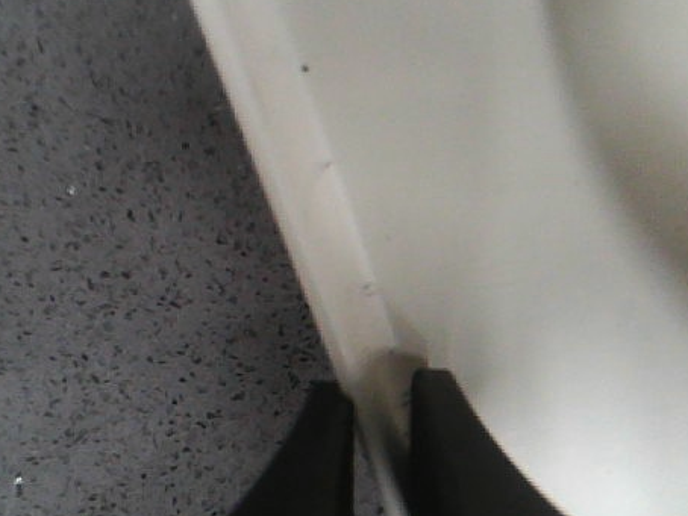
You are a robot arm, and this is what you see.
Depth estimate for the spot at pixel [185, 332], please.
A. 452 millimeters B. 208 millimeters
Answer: B
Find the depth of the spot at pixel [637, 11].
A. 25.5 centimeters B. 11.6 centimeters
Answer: B
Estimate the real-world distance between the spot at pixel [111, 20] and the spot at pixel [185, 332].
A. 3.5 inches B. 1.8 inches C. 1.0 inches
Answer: A
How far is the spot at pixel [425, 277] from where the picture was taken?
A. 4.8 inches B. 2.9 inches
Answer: A
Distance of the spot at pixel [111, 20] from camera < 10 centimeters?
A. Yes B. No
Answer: B
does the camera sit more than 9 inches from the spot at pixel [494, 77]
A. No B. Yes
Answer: A
